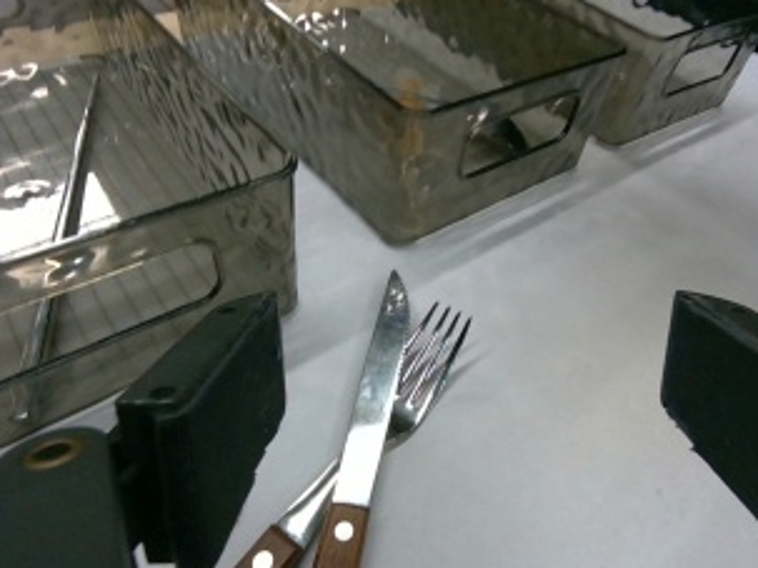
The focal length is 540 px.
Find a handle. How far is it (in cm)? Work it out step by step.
Position in the image: (346, 541)
Edge pixels: (321, 542), (362, 552)
Size in pixels = √((362 - 321)² + (552 - 542)²) = 42 px
True size ≈ 1.3 cm
Depth = focal length × true size / size in pixels = 540 × 1.3 / 42 = 16.7 cm
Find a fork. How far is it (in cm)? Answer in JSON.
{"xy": [268, 561], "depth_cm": 16.2}
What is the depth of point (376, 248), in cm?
27.2
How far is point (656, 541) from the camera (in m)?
0.191
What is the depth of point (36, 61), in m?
0.334
